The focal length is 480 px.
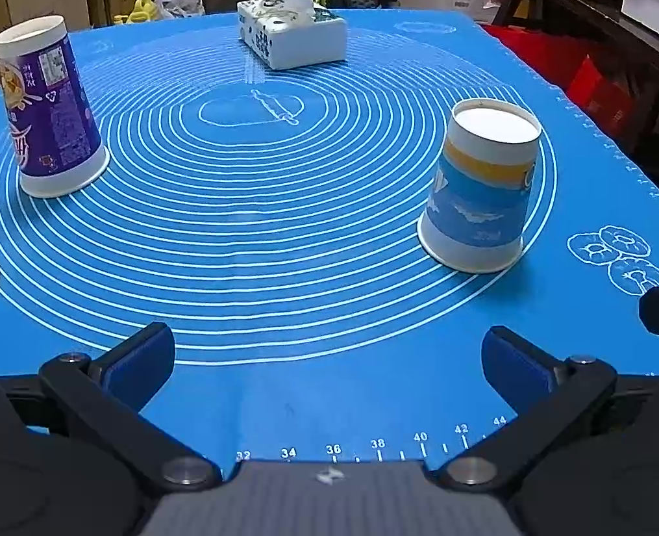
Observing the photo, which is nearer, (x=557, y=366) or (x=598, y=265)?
(x=557, y=366)

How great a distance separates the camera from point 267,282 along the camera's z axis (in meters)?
0.272

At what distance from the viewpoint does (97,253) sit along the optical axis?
0.283 metres

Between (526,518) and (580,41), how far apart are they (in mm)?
1279

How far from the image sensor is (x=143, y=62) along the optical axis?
1.672ft

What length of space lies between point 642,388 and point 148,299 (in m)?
0.241

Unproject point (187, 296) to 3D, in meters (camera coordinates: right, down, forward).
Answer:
(-0.078, 0.017, 0.261)

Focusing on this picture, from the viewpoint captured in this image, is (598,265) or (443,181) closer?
(443,181)

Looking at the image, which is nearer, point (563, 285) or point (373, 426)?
point (373, 426)

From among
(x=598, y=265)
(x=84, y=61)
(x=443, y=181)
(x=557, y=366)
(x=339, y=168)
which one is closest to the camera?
(x=557, y=366)

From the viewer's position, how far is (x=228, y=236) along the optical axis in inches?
11.71

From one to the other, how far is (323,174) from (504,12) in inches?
47.31

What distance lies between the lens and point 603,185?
345mm

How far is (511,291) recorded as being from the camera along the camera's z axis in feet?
0.876

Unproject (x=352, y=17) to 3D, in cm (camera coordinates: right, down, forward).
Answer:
(3.4, -36.0, 63.4)

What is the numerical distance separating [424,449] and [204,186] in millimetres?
231

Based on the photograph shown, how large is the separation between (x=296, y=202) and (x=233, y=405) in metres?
0.154

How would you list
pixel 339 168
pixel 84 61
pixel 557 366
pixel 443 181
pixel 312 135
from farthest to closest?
pixel 84 61 > pixel 312 135 > pixel 339 168 > pixel 443 181 > pixel 557 366

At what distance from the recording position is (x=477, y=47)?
0.564 metres

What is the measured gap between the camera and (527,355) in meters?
0.111

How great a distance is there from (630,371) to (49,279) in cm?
34.1

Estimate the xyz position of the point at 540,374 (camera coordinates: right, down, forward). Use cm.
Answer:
(4.8, 2.5, 10.3)

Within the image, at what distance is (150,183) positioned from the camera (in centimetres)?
33.6
